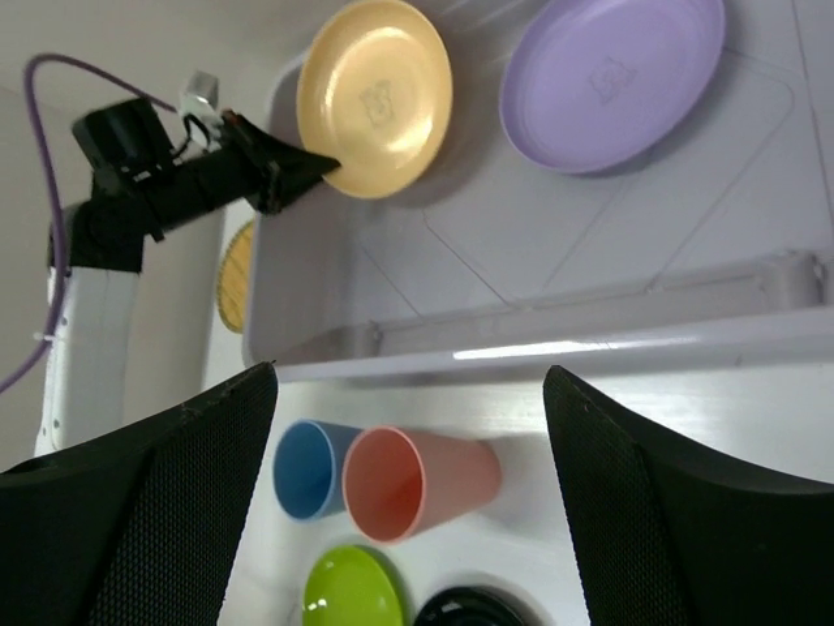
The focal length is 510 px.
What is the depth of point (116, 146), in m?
0.447
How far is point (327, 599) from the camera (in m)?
0.564
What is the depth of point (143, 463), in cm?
8.1
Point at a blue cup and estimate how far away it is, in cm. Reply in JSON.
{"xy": [310, 450], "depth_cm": 49.0}
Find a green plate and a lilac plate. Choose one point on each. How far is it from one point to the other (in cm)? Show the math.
Green plate: pixel (348, 592), depth ≈ 54.8 cm
Lilac plate: pixel (603, 74), depth ≈ 46.9 cm
Gap across the image ≈ 57.8 cm
Depth gap = 54.8 − 46.9 = 7.9 cm
Distance = √(gap across the image² + depth gap²) = √(57.8² + 7.9²) = 58.3 cm
